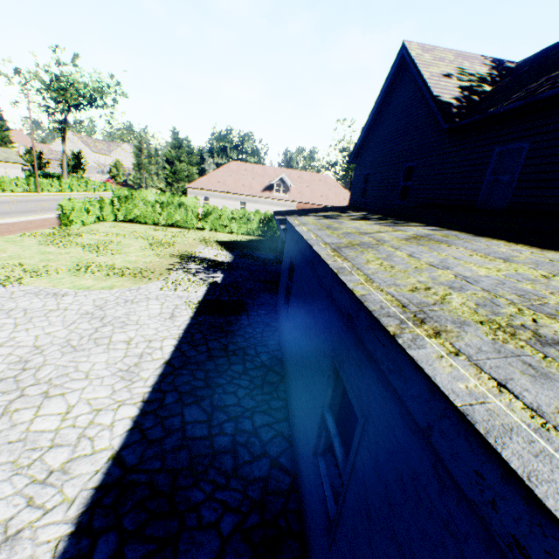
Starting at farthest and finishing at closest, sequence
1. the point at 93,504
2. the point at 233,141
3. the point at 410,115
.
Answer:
the point at 233,141, the point at 410,115, the point at 93,504

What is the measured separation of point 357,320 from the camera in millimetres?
2463

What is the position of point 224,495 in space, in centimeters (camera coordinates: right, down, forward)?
(-78, 308, 398)

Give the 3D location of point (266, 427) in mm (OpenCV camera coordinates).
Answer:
(-237, 2766, 5223)

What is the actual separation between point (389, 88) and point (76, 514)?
18575 millimetres

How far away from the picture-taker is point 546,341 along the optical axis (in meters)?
1.49

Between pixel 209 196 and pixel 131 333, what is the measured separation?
33.8 metres

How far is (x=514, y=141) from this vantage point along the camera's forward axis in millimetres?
6867

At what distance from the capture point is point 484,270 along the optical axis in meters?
2.68

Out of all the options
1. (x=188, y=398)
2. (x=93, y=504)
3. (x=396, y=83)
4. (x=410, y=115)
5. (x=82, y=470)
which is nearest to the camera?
(x=93, y=504)

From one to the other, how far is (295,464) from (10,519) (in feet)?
12.2

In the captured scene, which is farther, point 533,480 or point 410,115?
point 410,115

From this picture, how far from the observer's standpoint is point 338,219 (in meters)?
7.50

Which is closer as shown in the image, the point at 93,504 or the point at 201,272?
the point at 93,504

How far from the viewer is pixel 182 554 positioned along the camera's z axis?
10.8 ft

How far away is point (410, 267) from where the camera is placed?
292 cm

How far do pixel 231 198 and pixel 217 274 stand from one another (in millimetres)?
27502

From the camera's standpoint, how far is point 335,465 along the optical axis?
11.5 ft

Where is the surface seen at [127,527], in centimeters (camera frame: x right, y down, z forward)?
(-189, 308, 347)

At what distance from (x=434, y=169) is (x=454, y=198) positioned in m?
1.82

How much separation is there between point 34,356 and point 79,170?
2604 inches

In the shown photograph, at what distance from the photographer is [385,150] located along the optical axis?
14.2 m

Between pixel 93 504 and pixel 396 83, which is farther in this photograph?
pixel 396 83
